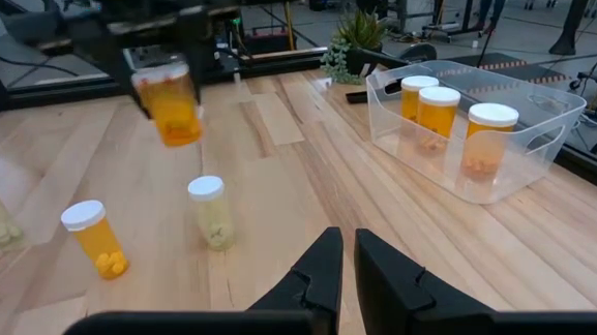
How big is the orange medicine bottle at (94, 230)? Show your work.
Physical size ≈ 6.6 cm
Edges: (75, 204), (123, 271)
Size in pixels = √((123 - 75)² + (271 - 204)²) = 82 px
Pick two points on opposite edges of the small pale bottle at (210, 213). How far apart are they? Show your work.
Physical size ≈ 2.6 cm
Edges: (197, 217), (228, 208)
Size in pixels = √((228 - 197)² + (217 - 208)²) = 32 px
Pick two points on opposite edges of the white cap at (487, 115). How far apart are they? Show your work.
Physical size ≈ 4.8 cm
Edges: (469, 115), (518, 115)
Size in pixels = 518 - 469 = 49 px
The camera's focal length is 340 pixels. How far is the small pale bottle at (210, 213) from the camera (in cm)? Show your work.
Distance from the camera = focal length · physical size / size in pixels = 340 · 2.6 / 32 = 27.6 cm
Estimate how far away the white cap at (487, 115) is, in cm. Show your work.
Distance from the camera = focal length · physical size / size in pixels = 340 · 4.8 / 49 = 33.3 cm
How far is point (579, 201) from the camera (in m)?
0.332
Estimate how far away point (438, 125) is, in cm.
37.7
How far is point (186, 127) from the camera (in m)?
0.316
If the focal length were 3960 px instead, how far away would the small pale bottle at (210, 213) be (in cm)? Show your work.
Distance from the camera = focal length · physical size / size in pixels = 3960 · 2.6 / 32 = 321.8 cm
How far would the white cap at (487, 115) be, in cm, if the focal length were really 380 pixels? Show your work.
Distance from the camera = focal length · physical size / size in pixels = 380 · 4.8 / 49 = 37.2 cm
